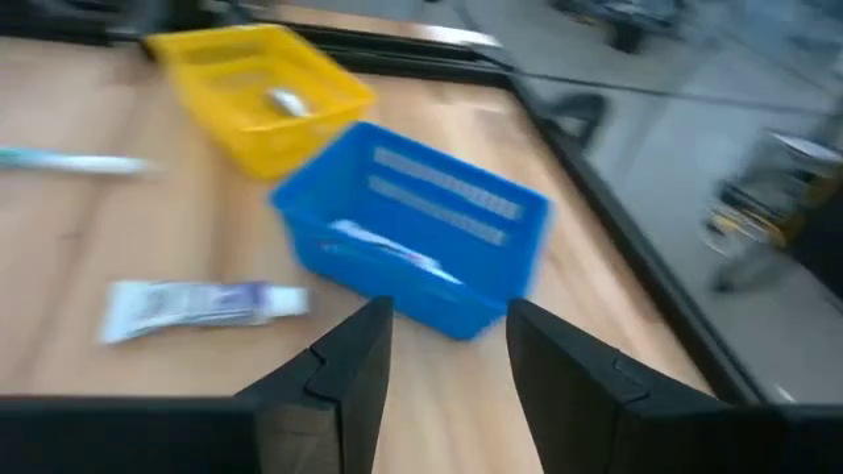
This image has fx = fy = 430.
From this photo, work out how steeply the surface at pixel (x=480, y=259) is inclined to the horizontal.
4°
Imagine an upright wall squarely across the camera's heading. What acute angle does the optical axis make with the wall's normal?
44°
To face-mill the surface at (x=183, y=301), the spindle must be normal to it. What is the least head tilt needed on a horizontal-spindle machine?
72°
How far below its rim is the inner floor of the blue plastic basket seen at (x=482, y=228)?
53 mm
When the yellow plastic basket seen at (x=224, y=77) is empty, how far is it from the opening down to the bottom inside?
51 mm
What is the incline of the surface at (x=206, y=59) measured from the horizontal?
77°
